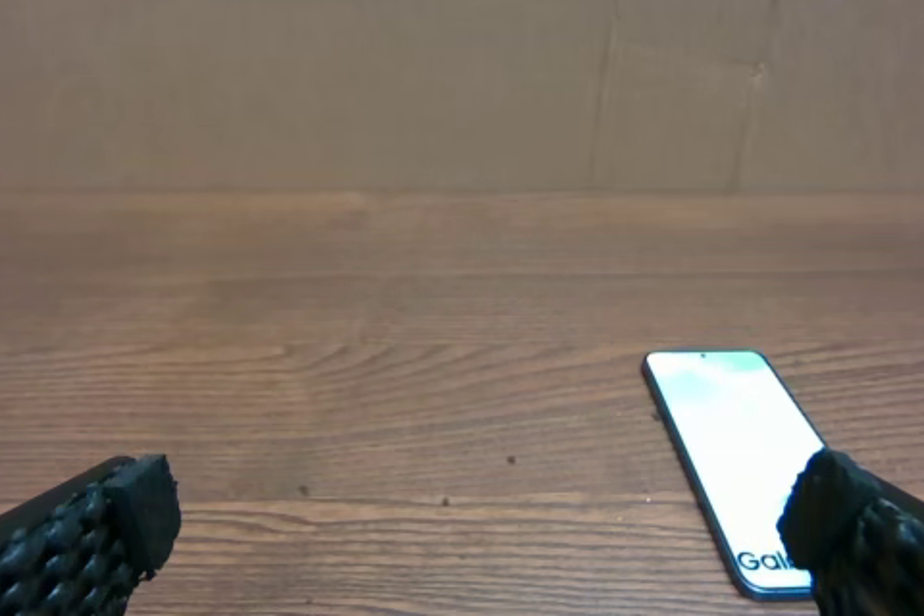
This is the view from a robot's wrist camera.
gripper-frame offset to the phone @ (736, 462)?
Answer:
13.8 cm to the right; 14.8 cm down; 16.4 cm forward
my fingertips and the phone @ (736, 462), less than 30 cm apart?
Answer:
yes
